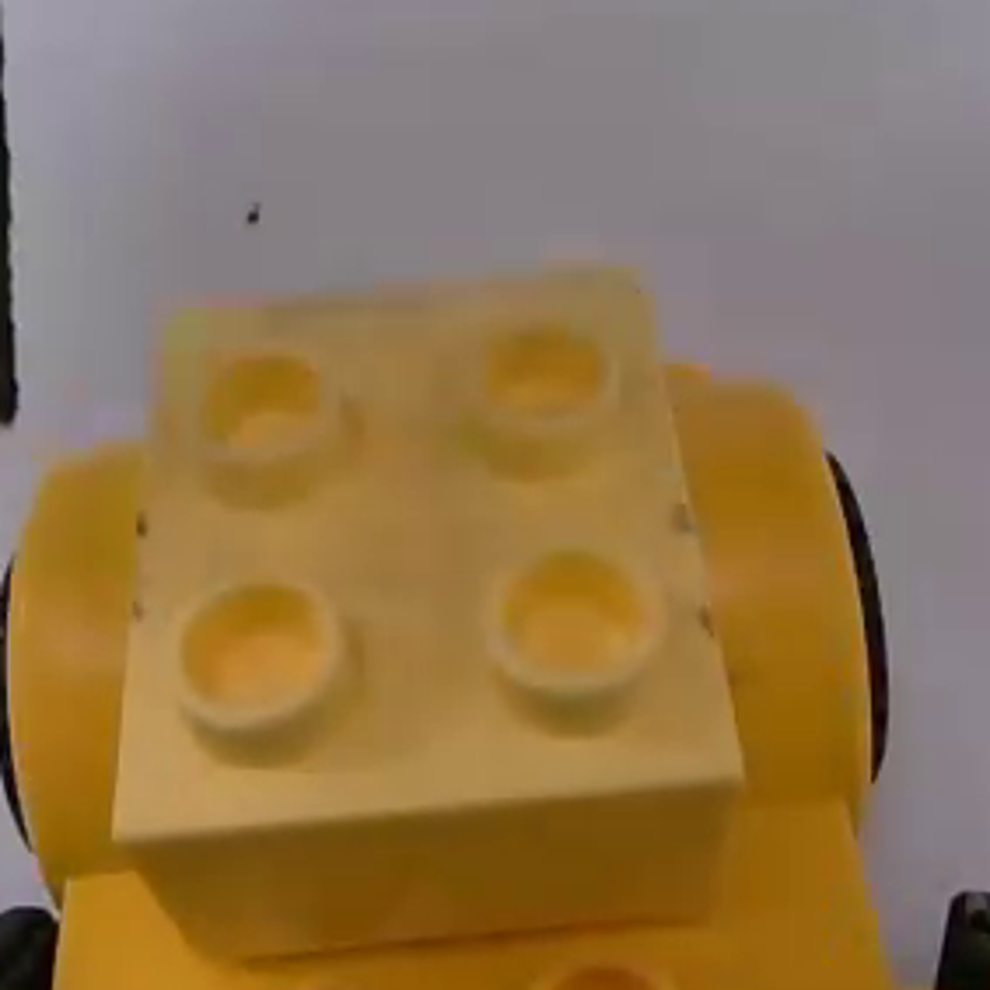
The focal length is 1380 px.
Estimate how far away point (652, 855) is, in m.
0.077
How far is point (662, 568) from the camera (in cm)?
7.7
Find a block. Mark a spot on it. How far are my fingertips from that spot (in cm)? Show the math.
Where the fingertips would meet: at (500, 981), depth ≈ 9.5 cm
Block: at (428, 708), depth ≈ 7.4 cm
Ahead = object depth - fingertip depth = 7.4 - 9.5 = -2.1 cm
Right of the fingertips ≈ -0.4 cm
Down from the fingertips ≈ -2.2 cm
Distance = sqrt(ahead^2 + right^2 + down^2) = sqrt((-2.1)^2 + (-0.4)^2 + (-2.2)^2) = 3.1 cm
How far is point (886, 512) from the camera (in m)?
0.126
